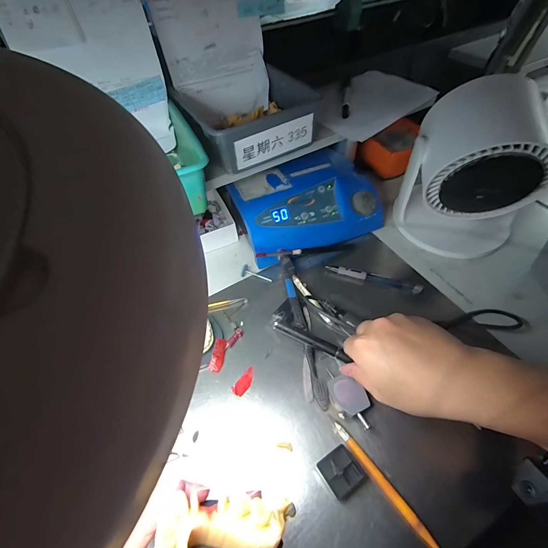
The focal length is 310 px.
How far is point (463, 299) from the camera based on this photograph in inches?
16.64

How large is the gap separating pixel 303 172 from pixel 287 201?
0.074 metres

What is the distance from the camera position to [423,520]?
27.4 centimetres

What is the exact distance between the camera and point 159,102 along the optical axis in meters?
0.397

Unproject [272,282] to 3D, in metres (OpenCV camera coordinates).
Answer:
(-0.002, 0.013, 0.453)

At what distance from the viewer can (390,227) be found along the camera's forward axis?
520 mm

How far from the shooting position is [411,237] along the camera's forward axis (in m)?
0.492

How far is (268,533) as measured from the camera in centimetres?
15.3

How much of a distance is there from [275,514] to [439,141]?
1.477ft

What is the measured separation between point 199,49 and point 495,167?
0.416 m

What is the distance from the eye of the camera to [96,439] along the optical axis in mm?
77

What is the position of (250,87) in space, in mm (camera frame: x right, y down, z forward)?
(-36, -292, 481)

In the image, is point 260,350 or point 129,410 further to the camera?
point 260,350

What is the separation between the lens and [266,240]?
1.456 feet

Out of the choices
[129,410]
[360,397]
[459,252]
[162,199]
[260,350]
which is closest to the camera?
[129,410]

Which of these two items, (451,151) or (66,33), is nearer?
(66,33)

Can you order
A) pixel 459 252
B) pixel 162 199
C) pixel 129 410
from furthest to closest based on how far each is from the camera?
1. pixel 459 252
2. pixel 162 199
3. pixel 129 410

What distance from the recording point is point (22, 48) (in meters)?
0.326

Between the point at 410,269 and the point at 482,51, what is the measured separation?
0.448m

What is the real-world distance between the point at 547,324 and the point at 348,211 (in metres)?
0.294

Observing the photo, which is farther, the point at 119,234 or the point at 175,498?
the point at 175,498

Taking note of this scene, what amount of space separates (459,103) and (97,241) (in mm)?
467

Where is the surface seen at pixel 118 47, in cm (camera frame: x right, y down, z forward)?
(-18.2, -26.5, 36.1)
